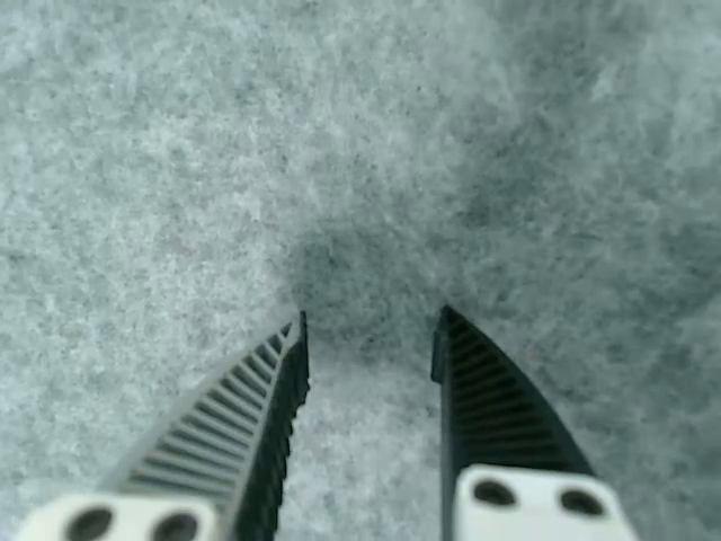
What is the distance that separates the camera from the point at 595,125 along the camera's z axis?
10.9 cm

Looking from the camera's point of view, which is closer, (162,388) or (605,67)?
(605,67)

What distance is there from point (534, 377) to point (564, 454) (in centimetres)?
4.2

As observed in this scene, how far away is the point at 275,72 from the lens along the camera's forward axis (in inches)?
4.45

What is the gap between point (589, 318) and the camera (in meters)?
0.117

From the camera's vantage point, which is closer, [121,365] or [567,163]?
[567,163]

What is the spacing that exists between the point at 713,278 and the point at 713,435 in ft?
0.123

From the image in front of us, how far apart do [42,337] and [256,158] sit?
74 mm

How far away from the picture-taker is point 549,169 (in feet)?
0.367

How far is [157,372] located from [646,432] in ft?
0.395

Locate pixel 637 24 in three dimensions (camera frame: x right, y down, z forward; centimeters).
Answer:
(5.8, -5.1, 10.6)

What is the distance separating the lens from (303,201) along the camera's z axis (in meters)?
0.118

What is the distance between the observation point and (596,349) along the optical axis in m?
0.118

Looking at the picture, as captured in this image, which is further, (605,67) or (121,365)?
(121,365)

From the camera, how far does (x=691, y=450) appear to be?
0.394 ft

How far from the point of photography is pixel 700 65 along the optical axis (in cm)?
10.5

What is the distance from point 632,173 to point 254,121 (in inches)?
3.30

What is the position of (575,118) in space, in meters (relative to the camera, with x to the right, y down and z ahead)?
(0.046, -0.033, 0.110)

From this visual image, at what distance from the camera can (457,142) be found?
11.3cm

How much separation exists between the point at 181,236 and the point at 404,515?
0.089 metres

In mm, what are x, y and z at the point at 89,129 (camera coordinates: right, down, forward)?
(-63, -34, 120)
